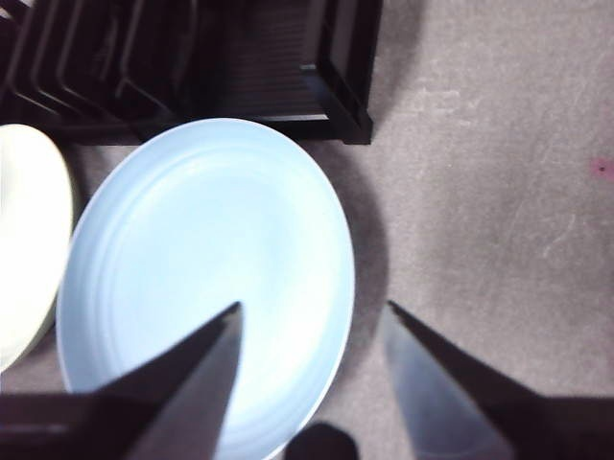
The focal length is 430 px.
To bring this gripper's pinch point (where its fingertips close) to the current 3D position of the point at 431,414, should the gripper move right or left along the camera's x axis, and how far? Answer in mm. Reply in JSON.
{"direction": "right", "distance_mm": 25}

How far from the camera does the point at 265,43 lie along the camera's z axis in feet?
0.946

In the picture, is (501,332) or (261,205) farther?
(261,205)

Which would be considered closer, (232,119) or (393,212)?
(393,212)

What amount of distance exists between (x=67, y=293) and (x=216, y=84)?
0.548ft

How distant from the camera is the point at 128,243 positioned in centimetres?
29.9

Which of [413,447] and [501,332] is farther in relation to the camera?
[501,332]

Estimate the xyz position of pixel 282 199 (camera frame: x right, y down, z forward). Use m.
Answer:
(-0.020, -0.018, 0.262)

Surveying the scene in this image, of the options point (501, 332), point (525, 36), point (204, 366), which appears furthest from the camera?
point (525, 36)

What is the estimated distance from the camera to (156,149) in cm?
28.0

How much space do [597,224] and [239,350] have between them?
17.2cm

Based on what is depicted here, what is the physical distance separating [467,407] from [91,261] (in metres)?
0.273

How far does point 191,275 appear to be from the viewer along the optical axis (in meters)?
0.281

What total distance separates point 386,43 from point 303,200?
0.108 meters

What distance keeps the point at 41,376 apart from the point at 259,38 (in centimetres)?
28.7

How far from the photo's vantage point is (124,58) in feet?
0.743

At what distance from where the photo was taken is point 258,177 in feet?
0.894

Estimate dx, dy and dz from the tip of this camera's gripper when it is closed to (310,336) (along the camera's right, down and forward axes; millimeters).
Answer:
(-2, 34, 106)

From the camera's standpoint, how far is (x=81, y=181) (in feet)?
1.131

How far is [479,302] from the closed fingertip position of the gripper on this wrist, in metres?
0.112

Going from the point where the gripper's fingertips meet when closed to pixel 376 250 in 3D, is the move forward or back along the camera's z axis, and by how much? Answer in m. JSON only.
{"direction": "forward", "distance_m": 0.103}

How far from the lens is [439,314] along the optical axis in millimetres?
217

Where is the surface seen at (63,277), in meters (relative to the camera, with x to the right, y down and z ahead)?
(-0.159, 0.031, 0.276)

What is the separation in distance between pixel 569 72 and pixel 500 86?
1.25 inches

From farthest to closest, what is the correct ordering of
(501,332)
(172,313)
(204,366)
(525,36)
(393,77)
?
(172,313) > (393,77) > (525,36) > (501,332) > (204,366)

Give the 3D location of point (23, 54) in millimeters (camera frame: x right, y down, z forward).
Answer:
(-179, -108, 266)

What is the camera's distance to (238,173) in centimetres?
27.9
